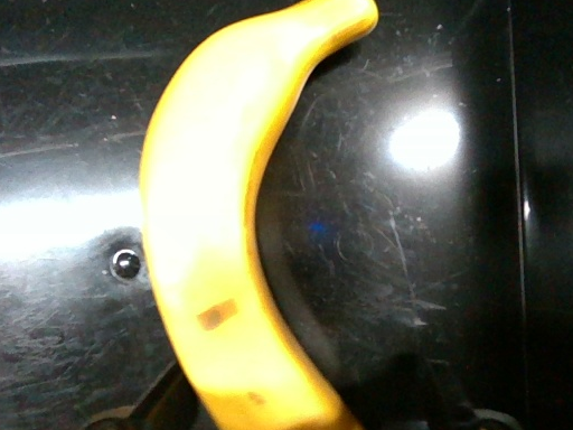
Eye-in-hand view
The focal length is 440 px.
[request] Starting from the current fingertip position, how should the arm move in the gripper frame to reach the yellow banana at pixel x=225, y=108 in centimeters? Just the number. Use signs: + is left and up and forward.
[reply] +2.3, +10.0, -2.7
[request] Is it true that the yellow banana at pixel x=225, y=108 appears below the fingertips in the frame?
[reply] no
